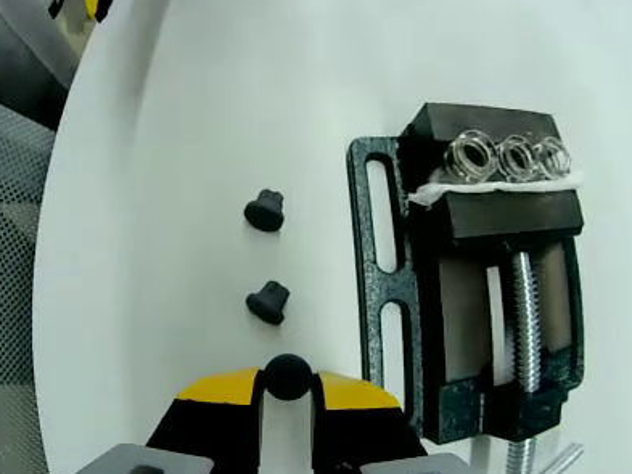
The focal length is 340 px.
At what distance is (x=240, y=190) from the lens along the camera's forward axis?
6.43 inches

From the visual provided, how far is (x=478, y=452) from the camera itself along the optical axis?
5.57 inches

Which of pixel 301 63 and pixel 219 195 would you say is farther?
pixel 301 63

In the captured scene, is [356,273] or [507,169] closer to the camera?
[507,169]

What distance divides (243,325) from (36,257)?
13.0cm

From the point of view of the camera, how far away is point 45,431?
125 millimetres

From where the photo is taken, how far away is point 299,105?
0.579 feet

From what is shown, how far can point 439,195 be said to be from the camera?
0.127 m

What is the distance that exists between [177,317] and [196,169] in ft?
0.247

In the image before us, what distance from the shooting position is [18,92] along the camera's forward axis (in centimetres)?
18.1

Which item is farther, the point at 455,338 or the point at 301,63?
the point at 301,63

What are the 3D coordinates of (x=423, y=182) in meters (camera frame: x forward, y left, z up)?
(0.142, -0.047, 0.023)

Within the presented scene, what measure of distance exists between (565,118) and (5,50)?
431 mm

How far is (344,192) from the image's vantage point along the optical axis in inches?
6.54

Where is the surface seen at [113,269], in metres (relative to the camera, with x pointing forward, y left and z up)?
(0.150, 0.102, -0.018)

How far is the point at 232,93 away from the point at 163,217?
0.080 m

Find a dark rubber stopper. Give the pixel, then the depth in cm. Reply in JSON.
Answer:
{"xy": [285, 378], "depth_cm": 10.8}

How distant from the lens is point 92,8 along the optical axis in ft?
0.290
